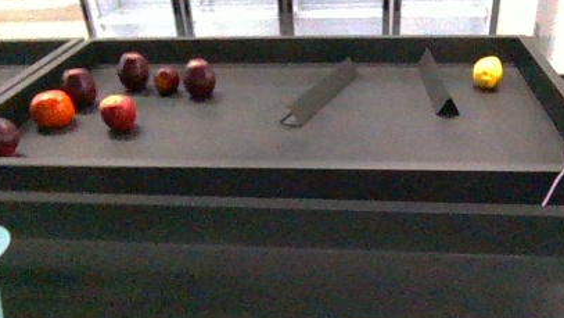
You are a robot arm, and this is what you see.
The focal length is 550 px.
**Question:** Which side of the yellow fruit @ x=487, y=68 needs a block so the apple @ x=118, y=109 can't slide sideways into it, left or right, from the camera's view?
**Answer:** left

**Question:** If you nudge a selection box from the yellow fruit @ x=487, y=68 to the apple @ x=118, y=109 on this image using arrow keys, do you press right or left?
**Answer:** left

